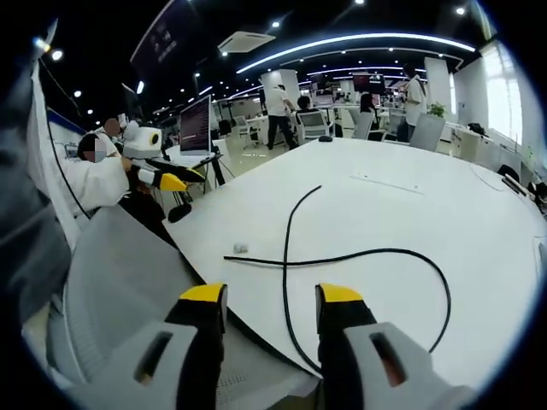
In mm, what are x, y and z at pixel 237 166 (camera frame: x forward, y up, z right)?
(3514, 786, -726)

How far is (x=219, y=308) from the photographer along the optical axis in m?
0.077

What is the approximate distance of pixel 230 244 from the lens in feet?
1.400

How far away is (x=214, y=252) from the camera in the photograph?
411mm

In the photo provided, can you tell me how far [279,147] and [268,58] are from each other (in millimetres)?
2861

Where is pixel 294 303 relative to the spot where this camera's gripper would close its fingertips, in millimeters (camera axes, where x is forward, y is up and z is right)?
(141, -101, 31)

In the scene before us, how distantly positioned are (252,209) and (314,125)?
8.796ft

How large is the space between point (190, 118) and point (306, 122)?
2.465 m

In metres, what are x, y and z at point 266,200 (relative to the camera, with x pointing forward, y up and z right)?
(0.581, 0.018, -0.023)

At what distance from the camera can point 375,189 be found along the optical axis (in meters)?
0.513

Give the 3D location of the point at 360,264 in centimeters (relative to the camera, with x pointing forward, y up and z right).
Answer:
(30.3, -11.2, 16.7)

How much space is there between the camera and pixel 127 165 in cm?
26.0

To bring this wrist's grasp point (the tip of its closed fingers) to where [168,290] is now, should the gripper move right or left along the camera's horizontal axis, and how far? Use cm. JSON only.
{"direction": "left", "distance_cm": 18.6}

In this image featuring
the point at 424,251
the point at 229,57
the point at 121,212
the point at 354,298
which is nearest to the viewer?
the point at 354,298

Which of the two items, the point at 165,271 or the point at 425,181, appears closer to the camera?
the point at 165,271

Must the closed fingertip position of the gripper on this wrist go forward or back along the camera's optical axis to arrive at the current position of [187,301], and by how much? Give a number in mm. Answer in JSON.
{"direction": "back", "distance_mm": 46}

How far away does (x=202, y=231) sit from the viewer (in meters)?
0.497

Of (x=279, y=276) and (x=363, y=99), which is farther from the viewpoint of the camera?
(x=363, y=99)

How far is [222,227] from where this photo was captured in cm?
49.3

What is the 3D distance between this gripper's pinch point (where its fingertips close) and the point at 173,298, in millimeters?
229

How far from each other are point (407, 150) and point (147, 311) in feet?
4.016

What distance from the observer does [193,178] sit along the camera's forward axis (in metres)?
0.322

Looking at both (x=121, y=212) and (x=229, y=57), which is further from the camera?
(x=229, y=57)

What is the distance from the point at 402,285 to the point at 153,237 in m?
0.548

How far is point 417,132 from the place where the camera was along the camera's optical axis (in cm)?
113.9

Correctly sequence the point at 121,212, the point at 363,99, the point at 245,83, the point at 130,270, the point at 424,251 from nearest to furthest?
the point at 130,270
the point at 424,251
the point at 121,212
the point at 363,99
the point at 245,83

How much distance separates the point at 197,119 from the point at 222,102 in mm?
5548
